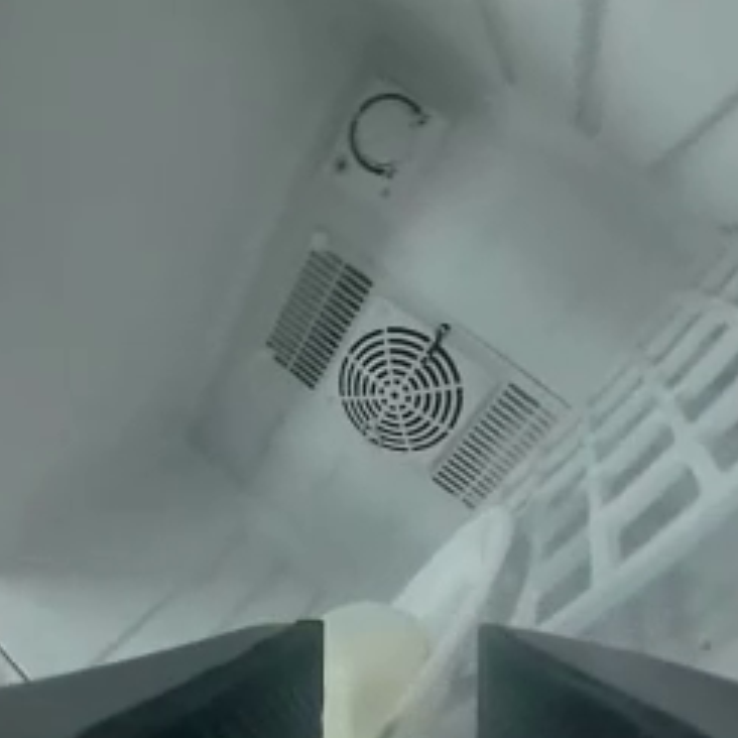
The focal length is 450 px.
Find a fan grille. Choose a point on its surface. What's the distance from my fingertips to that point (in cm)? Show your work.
Where the fingertips would meet: pixel (373, 614), depth ~ 10.7 cm
Fan grille: pixel (400, 376), depth ~ 27.2 cm
Ahead = object depth - fingertip depth = 27.2 - 10.7 = 16.5 cm
Right of the fingertips ~ 0.7 cm
Down from the fingertips ~ -6.7 cm
Straight-line distance = sqrt(ahead**2 + right**2 + down**2) = sqrt(16.5**2 + 0.7**2 + (-6.7)**2) = 17.8 cm
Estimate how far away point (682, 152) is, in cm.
12.9
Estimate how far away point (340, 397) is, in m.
0.298
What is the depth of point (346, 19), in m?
0.188
